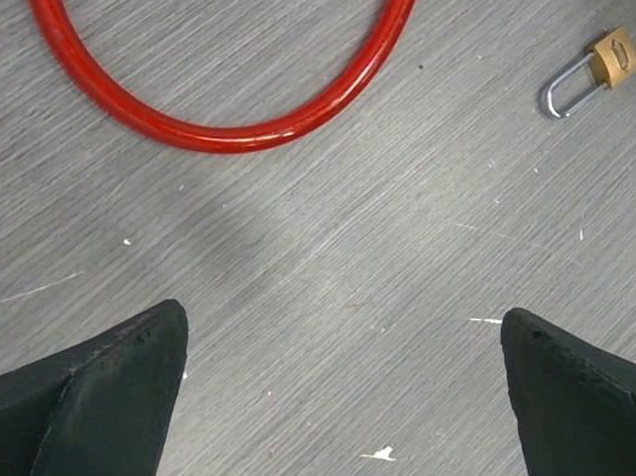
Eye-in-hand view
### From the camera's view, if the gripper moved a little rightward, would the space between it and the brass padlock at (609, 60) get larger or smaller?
smaller

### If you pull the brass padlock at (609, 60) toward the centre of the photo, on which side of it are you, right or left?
left

